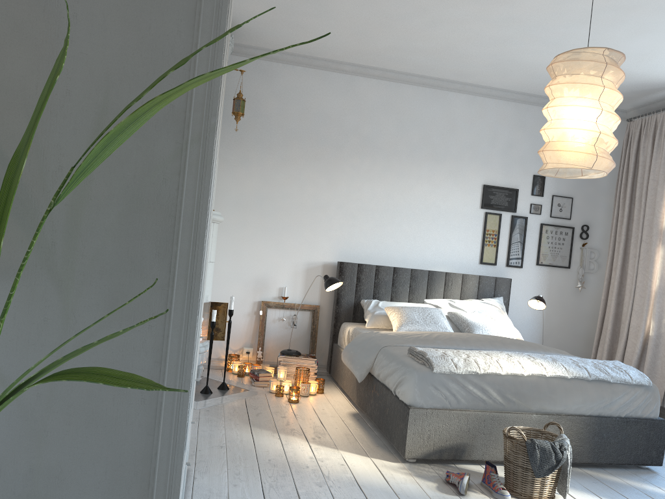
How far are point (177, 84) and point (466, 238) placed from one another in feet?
14.7

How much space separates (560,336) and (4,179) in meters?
5.59

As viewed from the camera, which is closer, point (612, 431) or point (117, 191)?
point (117, 191)

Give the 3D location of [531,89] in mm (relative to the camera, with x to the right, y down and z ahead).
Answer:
(1860, -1588, 5380)

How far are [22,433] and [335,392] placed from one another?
138 inches

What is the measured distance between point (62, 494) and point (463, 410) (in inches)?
91.5

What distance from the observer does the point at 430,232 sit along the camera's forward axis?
5.45 meters

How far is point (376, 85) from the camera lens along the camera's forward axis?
5.30 m

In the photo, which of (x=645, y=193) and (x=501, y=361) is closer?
(x=501, y=361)

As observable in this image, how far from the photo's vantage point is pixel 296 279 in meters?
5.21

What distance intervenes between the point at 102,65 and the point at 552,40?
376 cm

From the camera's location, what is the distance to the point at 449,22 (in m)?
4.07

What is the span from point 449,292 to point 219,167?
93.0 inches

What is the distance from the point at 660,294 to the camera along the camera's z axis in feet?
15.9

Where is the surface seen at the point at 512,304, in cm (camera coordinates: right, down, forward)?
(176, 43, 564)

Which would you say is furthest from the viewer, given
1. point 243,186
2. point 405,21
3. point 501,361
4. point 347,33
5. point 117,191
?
point 243,186

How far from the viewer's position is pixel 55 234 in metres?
1.32

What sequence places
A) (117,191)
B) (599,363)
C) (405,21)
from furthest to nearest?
1. (405,21)
2. (599,363)
3. (117,191)

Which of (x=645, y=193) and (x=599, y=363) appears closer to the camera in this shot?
(x=599, y=363)

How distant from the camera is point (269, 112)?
511cm

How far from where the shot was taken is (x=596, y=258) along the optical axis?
5.79 meters

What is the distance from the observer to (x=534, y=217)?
5662 mm

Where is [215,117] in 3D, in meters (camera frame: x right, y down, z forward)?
(-0.28, -0.34, 1.38)
